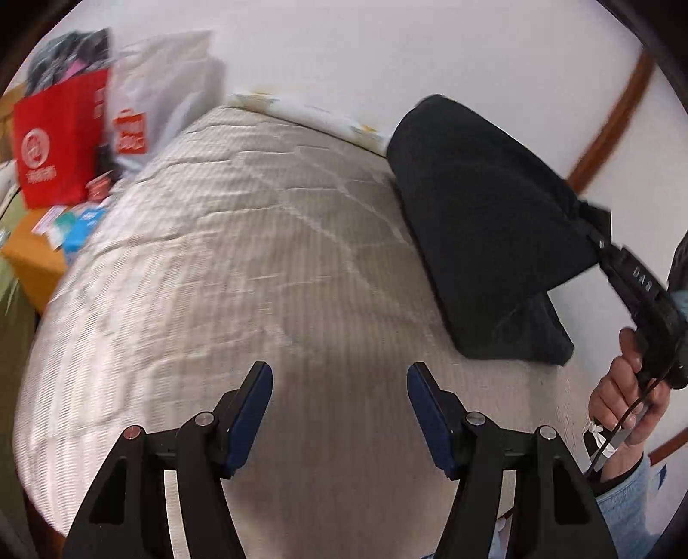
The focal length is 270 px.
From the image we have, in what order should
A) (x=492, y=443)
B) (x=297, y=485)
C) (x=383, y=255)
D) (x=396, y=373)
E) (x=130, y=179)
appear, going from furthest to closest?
1. (x=130, y=179)
2. (x=383, y=255)
3. (x=396, y=373)
4. (x=297, y=485)
5. (x=492, y=443)

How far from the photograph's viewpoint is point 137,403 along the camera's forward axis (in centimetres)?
10.7

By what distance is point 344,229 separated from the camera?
0.279 meters

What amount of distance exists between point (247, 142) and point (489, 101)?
0.535m

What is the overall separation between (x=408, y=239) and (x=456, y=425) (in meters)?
0.284

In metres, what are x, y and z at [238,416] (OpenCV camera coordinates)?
(-0.033, 0.039, 0.075)

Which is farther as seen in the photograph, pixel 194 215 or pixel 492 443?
pixel 194 215

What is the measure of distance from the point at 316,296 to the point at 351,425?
0.102 m

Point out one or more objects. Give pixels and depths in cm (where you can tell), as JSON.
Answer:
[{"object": "wooden nightstand", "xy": [30, 254]}, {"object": "dark garment", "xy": [481, 214]}, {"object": "white plastic bag", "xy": [163, 94]}, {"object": "red bag", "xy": [56, 142]}, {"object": "striped mattress", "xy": [236, 257], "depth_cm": 19.7}]

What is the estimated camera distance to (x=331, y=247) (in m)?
0.253

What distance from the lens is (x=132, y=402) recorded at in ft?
0.347

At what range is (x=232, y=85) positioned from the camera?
36.9cm

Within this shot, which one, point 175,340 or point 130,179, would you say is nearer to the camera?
point 175,340

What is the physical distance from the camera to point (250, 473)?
11.5 cm

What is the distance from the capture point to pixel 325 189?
0.317 m

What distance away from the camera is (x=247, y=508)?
0.332 feet

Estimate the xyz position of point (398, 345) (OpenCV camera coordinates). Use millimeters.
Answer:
(49, 40, 215)

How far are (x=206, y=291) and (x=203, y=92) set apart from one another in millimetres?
452
